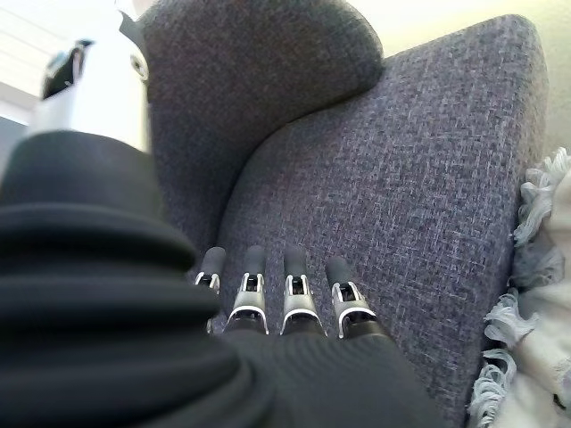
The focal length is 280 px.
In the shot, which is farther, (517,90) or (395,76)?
(395,76)

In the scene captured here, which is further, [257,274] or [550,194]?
[550,194]

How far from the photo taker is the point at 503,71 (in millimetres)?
318

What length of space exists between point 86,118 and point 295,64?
48.7 cm

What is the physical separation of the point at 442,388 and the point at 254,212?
0.418 meters

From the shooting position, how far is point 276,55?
479 millimetres

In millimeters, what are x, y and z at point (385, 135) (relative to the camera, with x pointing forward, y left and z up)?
(396, -173, 87)

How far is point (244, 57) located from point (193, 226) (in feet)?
1.337

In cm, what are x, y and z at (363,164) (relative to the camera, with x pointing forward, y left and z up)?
(40.7, -14.6, 4.8)

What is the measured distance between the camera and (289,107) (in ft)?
1.892

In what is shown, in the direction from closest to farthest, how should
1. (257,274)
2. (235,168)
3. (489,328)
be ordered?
(257,274) → (489,328) → (235,168)

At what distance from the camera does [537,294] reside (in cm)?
27.6

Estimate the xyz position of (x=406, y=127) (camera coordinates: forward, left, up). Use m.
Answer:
(0.376, -0.192, 0.093)

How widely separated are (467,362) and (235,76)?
540 millimetres

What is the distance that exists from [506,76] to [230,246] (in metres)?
0.540

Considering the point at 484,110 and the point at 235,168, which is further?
the point at 235,168

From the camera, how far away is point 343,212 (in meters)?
0.403

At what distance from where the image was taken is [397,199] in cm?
34.7

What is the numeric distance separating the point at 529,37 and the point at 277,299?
0.466m

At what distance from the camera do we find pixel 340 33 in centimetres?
41.8

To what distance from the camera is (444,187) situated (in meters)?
0.315

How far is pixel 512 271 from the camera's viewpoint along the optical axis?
1.003 feet

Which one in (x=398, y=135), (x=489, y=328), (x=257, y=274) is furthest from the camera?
(x=398, y=135)
